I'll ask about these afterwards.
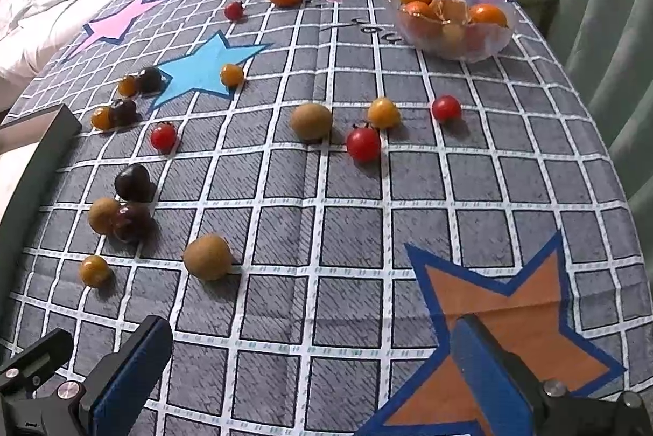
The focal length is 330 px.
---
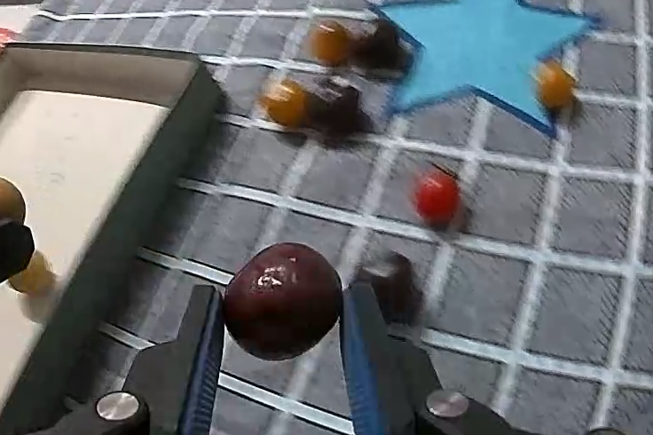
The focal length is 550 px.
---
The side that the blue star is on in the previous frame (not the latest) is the left.
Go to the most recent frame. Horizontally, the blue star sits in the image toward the right.
